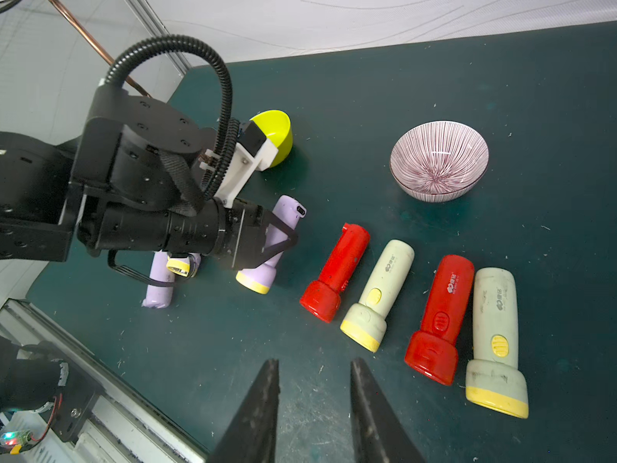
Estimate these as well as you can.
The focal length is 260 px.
* **nearest pick (the spot at pixel (232,369), the pale flashlight @ (494,332)):** the pale flashlight @ (494,332)
* **distance from camera to the red flashlight @ (440,316):** 263 millimetres
* **viewer distance to the spot at pixel (401,433):** 62 millimetres
* **direct distance the red flashlight @ (440,316)–the spot at pixel (232,369):** 264 millimetres
